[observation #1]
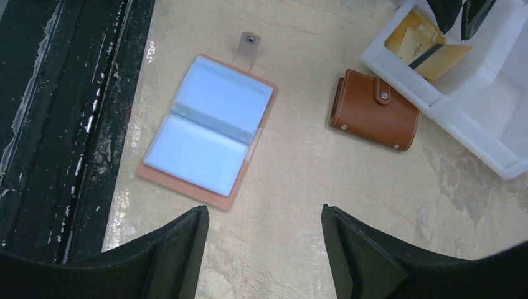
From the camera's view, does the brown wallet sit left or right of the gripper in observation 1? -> Right.
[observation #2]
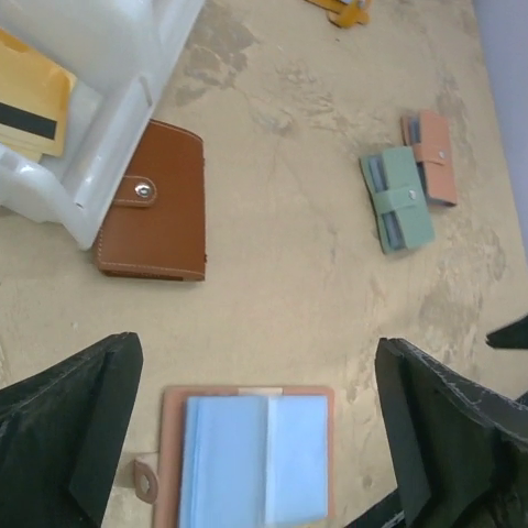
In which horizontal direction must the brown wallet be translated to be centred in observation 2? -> Right.
